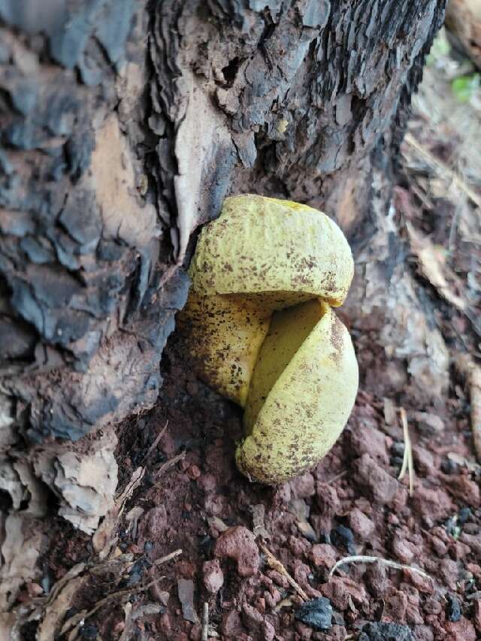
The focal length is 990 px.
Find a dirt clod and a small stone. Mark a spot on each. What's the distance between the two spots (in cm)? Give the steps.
Dirt clod: at (239, 549), depth ≈ 40.2 cm
Small stone: at (385, 632), depth ≈ 39.7 cm
Offset in the image plane ≈ 6.7 cm
Depth offset = 40.2 − 39.7 = 0.5 cm
Distance = √(offset in the image plane² + depth offset²) = √(6.7² + 0.5²) = 6.7 cm
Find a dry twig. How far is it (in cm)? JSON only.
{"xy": [374, 560], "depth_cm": 43.3}
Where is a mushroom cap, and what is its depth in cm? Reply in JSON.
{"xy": [297, 394], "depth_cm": 40.0}
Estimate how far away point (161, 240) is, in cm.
35.9
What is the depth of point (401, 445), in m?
0.501
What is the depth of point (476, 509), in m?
0.478
